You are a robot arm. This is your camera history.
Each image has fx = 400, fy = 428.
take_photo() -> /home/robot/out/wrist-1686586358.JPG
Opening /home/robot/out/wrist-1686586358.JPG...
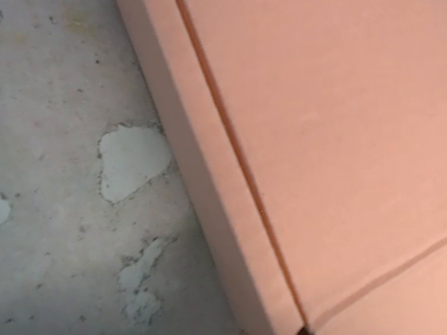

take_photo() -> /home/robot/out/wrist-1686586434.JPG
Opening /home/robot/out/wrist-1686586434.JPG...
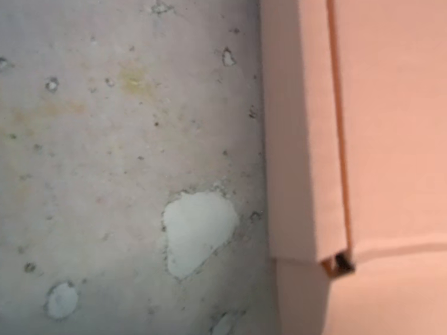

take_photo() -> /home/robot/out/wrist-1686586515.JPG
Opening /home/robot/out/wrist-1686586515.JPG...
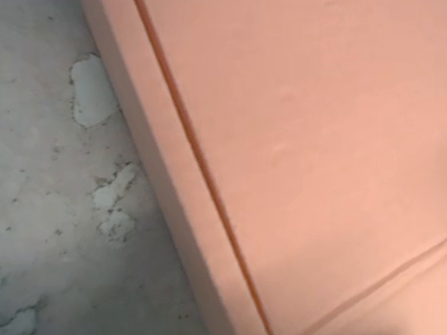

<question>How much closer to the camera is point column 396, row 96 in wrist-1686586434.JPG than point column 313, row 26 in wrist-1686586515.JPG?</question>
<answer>2.4cm</answer>
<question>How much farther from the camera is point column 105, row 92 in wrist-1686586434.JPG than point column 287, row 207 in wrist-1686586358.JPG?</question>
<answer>3.1cm</answer>
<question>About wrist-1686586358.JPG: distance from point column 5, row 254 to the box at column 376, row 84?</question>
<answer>9.9cm</answer>
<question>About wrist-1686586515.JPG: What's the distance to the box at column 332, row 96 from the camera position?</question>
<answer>10.4cm</answer>
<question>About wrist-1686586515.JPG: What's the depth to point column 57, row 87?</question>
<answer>13.0cm</answer>
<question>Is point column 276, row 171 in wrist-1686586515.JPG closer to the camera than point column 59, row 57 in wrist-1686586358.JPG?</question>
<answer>yep</answer>
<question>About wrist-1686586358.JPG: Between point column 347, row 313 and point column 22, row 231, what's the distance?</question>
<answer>8.3cm</answer>
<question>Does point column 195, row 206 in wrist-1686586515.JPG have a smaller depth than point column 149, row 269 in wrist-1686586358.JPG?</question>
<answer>yep</answer>
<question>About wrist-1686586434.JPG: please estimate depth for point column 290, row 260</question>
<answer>9.6cm</answer>
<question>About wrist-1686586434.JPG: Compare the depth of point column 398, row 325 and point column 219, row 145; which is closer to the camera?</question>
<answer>point column 398, row 325</answer>
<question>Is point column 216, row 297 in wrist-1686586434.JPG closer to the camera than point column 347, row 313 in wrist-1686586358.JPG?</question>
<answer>nope</answer>
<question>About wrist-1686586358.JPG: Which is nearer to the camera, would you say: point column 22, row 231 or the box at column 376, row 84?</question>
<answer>the box at column 376, row 84</answer>
